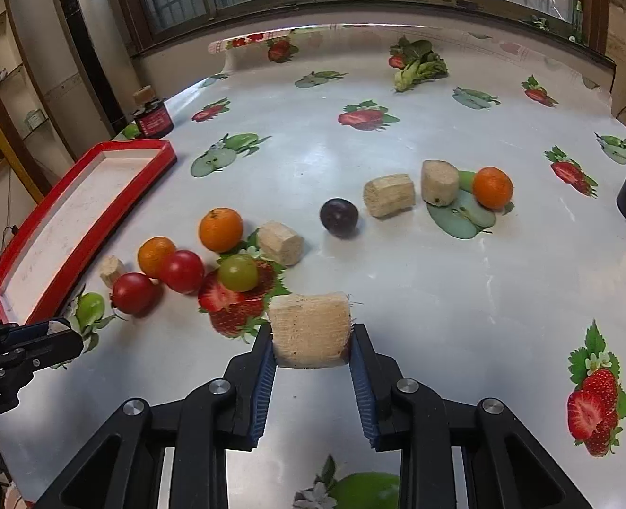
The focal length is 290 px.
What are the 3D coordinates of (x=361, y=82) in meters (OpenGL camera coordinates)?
(0.080, 0.282, -0.414)

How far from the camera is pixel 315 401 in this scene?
0.144 metres

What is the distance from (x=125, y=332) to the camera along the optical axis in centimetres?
18.6

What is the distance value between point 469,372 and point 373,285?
83mm

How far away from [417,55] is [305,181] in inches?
15.16

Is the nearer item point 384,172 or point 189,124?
point 384,172

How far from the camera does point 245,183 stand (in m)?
0.273

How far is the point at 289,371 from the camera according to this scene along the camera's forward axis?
6.19 inches

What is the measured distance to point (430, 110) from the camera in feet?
1.065

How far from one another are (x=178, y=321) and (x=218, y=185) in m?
0.149

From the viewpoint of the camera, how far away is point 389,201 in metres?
0.205

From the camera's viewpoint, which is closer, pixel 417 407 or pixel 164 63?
pixel 417 407

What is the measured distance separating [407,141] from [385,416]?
11.06 inches

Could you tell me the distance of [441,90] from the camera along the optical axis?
1.203 ft

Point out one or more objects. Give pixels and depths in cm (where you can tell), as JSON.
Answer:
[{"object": "standing air conditioner", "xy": [85, 35]}, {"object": "fruit-print oilcloth", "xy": [397, 130], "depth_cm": 29.9}]

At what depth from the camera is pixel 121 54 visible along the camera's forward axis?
1263 mm

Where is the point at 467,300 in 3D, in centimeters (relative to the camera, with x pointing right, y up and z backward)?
(9.9, -2.9, -16.7)

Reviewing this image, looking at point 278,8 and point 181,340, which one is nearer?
point 181,340
